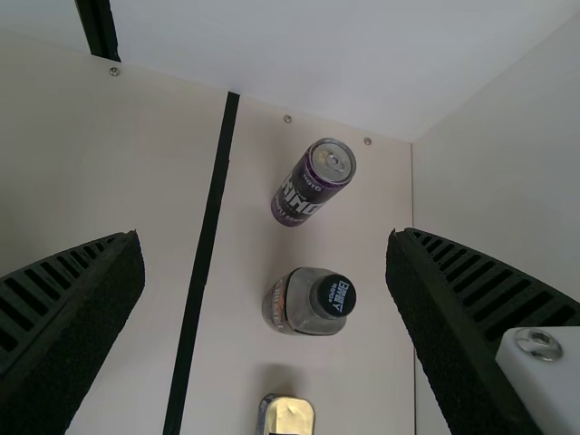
Prompt: What's the z-distance of the upright bottle @ (305, 301) from the camera?
Response: 33.4 centimeters.

Prompt: What's the z-distance of the spot at (366, 159) from the camera?
Response: 58.3 centimeters.

Prompt: What's the z-distance of the spot at (508, 175) from the camera?
Response: 41.6 centimeters.

Prompt: What's the z-distance of the spot at (419, 93) from the camera?
Response: 51.1 centimeters.

Prompt: What's the z-distance of the spot at (503, 189) from the camera?
Response: 41.9 centimeters.

Prompt: What's the z-distance of the spot at (311, 342) from the camera?
Response: 46.2 centimeters.

Prompt: What is the true 3D distance from the spot at (151, 114) to the upright bottle @ (305, 301)?
Response: 34.4 centimeters.

Prompt: Where along the depth axis is the spot at (437, 58), counting from the camera?
Response: 45.1 centimeters.

